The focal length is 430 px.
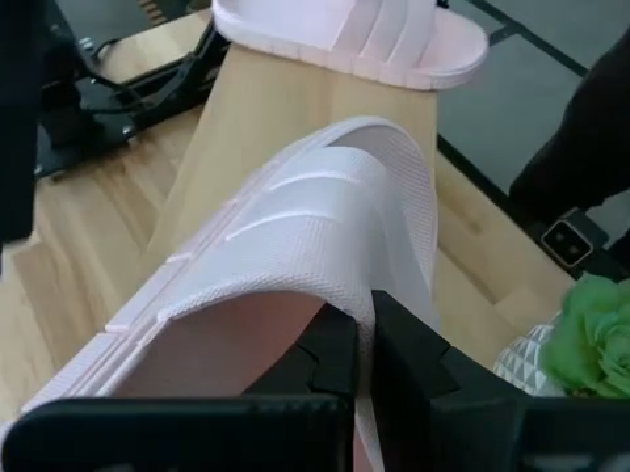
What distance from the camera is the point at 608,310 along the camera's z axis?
0.881 ft

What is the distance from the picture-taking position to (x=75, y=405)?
3.4 cm

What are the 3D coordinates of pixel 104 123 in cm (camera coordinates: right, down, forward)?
(-25.5, -13.6, 52.3)

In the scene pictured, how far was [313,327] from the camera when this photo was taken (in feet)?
0.268

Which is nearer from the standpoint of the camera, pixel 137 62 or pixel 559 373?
pixel 559 373

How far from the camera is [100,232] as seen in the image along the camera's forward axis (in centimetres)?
47.9

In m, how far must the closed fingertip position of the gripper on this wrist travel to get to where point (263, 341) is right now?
0.042

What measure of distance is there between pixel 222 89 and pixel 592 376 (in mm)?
356

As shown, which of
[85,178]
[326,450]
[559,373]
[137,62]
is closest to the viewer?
[326,450]

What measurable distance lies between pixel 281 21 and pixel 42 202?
1.131 ft

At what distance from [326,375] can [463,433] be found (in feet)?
0.071

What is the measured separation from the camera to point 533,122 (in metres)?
1.622

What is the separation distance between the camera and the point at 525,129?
1.602m

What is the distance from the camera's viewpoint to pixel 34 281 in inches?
17.71

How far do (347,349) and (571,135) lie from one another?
79.5 centimetres

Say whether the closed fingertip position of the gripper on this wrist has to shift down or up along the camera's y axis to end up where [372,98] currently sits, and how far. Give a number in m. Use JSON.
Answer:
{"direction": "up", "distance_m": 0.141}

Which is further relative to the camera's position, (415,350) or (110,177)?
(110,177)

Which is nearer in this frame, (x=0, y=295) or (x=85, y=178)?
(x=0, y=295)

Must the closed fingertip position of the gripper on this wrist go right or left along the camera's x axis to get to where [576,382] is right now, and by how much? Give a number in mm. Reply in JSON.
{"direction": "right", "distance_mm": 152}

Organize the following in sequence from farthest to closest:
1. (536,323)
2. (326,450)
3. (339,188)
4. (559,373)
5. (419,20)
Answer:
(536,323)
(419,20)
(559,373)
(339,188)
(326,450)

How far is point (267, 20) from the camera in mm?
385

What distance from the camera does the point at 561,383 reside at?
10.78 inches

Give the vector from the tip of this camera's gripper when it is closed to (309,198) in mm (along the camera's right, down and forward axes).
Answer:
(-15, -31, 20)

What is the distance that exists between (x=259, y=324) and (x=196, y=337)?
21 mm

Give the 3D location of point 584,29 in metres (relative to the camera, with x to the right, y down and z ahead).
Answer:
(1.249, -0.956, 1.916)

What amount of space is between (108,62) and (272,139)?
1.354 feet

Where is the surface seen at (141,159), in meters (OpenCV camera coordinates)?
(-0.214, -0.095, 0.532)
